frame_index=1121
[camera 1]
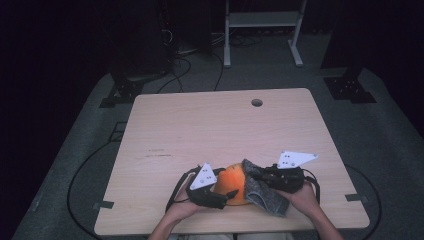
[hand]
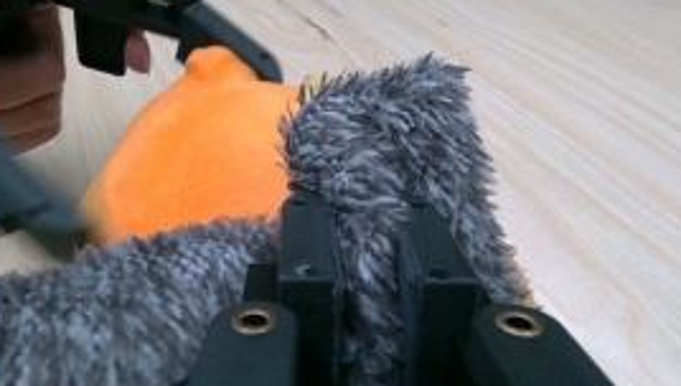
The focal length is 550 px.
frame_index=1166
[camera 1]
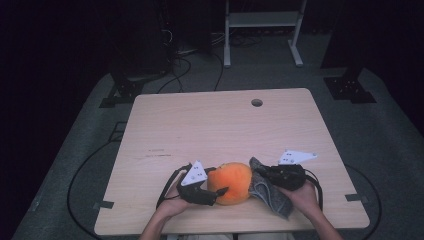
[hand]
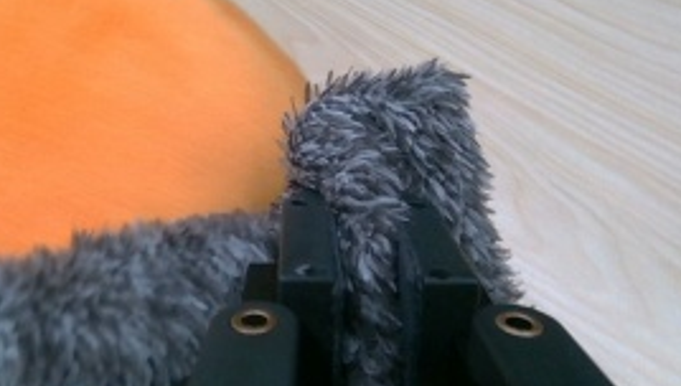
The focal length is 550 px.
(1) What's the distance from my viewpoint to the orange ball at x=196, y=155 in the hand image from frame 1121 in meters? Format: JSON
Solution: {"answer_m": 0.115}
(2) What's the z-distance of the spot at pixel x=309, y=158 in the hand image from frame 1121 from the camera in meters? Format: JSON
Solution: {"answer_m": 0.094}
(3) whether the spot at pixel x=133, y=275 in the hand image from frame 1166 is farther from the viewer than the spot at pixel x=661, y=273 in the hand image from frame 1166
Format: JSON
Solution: {"answer": false}
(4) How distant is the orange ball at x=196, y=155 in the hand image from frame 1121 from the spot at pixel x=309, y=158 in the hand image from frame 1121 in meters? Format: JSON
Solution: {"answer_m": 0.033}
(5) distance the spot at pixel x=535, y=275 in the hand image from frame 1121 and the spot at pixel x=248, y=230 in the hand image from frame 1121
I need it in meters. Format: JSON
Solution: {"answer_m": 0.174}
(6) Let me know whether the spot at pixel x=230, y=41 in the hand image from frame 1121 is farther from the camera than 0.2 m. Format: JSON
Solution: {"answer": false}
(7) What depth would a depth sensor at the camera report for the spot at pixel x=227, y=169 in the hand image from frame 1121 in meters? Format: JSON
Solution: {"answer_m": 0.112}
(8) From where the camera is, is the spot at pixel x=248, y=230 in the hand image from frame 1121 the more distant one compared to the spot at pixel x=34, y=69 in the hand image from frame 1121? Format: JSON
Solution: {"answer": false}
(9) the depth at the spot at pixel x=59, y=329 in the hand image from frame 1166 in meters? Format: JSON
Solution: {"answer_m": 0.085}
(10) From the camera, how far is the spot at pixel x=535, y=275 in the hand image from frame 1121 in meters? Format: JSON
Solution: {"answer_m": 0.237}
